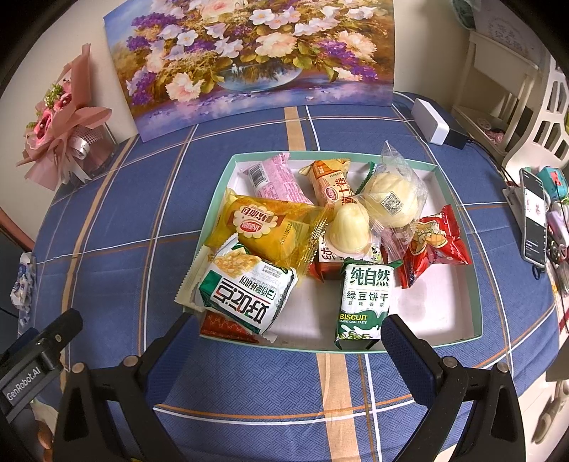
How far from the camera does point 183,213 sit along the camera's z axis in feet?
0.899

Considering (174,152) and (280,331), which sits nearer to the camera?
(280,331)

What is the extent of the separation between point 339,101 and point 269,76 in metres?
0.150

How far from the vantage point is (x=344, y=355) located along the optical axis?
178 mm

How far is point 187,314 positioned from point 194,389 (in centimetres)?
13.9

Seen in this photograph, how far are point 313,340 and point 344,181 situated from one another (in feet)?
0.518

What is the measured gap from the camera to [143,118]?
1.151 ft

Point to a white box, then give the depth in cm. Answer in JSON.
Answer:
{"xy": [430, 121], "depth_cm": 28.2}

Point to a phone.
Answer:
[533,217]

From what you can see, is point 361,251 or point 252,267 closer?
point 252,267

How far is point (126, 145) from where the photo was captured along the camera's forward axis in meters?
0.421

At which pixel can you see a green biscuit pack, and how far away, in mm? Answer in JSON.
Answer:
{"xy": [363, 302], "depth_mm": 161}

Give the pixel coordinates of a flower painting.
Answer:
(256, 53)

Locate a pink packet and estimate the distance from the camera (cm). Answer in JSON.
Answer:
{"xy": [274, 178], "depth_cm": 22.9}

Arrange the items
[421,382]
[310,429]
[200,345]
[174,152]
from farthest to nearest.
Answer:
[174,152] → [200,345] → [310,429] → [421,382]

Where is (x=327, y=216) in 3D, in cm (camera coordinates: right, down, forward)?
(3.7, -3.1, 19.9)

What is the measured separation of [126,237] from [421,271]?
0.389 metres

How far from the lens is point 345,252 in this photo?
190 millimetres

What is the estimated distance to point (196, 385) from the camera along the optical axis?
173mm

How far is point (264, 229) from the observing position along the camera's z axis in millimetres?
181

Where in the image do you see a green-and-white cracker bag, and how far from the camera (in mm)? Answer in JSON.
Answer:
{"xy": [245, 295], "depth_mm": 151}

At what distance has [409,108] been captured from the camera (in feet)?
1.178

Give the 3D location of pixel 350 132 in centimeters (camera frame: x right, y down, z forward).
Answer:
(10.5, -19.9, 32.1)
